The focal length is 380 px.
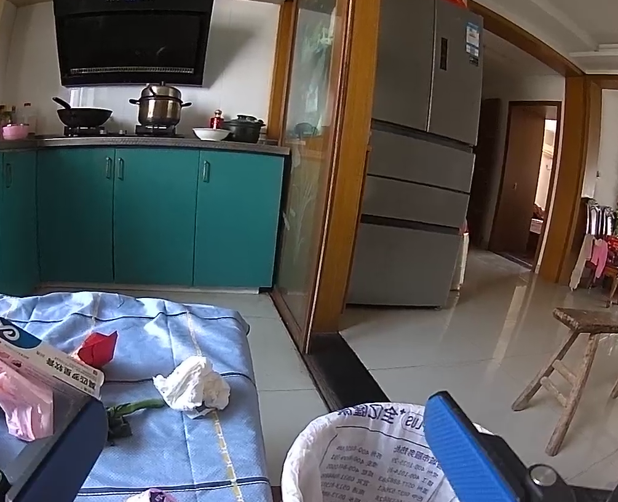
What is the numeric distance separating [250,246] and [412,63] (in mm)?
1301

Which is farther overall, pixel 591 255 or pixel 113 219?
pixel 591 255

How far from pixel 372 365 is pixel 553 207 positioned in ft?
11.34

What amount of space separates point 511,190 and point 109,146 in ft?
15.36

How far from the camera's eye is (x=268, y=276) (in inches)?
79.72

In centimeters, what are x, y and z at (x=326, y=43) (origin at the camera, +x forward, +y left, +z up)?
(145.0, -9.3, 89.1)

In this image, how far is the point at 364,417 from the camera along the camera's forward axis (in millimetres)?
424

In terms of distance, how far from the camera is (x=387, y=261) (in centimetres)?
200.5

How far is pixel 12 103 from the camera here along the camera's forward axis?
1.73 meters

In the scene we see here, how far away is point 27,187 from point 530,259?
4994mm

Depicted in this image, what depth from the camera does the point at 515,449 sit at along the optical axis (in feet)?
3.32

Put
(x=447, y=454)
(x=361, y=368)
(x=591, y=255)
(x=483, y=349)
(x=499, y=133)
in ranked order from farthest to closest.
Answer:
1. (x=499, y=133)
2. (x=591, y=255)
3. (x=483, y=349)
4. (x=361, y=368)
5. (x=447, y=454)

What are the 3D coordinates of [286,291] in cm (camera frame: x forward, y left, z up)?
(181.8, 10.6, -19.5)

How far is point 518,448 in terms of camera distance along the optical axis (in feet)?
3.33

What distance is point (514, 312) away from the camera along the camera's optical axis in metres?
2.40

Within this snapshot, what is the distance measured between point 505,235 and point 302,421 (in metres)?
4.54

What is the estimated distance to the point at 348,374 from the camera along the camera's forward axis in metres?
1.36

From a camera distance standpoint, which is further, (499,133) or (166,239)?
(499,133)

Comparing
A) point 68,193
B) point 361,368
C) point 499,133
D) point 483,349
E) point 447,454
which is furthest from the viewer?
point 499,133

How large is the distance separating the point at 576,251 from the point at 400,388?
347.6cm

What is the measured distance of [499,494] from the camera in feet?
0.21

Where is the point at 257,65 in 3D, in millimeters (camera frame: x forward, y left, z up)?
(2201, 299, 1192)
